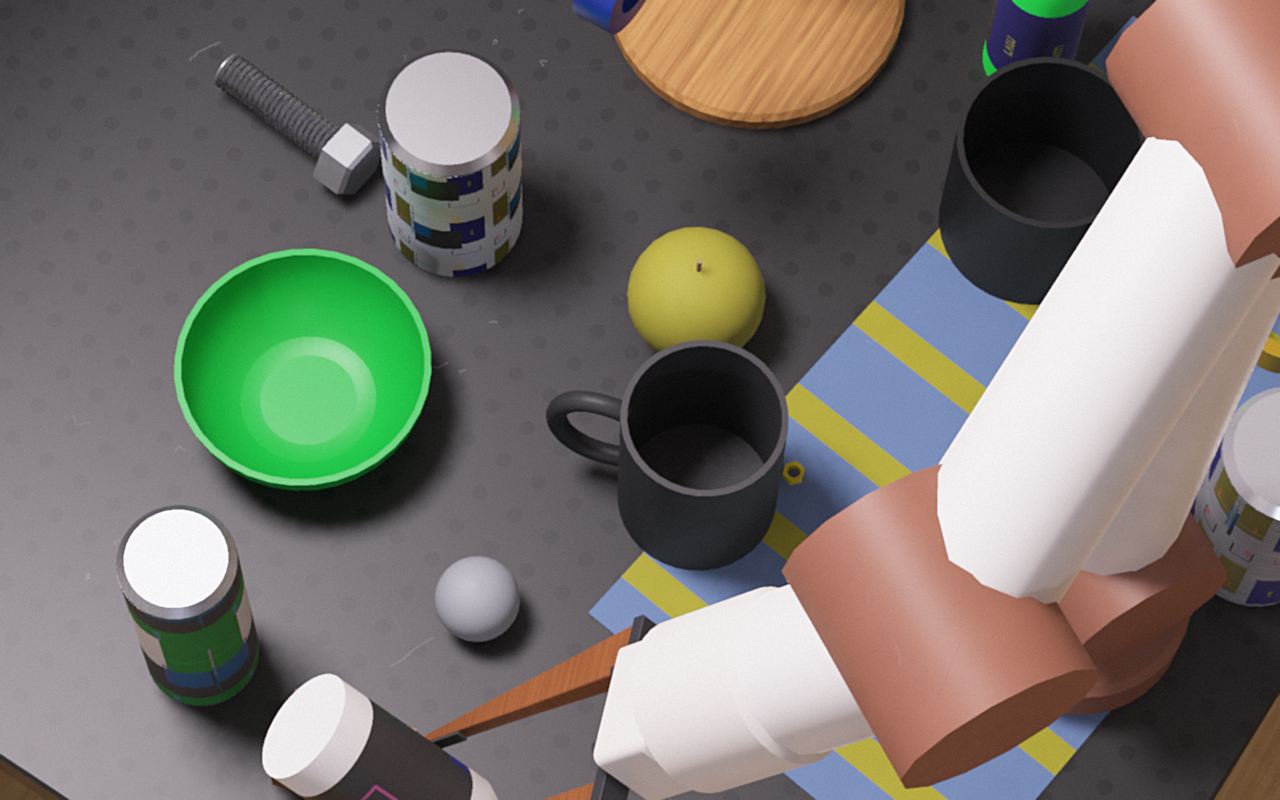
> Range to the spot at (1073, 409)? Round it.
4 feet.
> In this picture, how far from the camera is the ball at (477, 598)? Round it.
6 feet.
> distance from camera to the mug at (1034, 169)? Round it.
6 feet.
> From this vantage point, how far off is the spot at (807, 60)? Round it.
6 feet.
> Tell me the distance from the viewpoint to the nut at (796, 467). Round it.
6 feet.
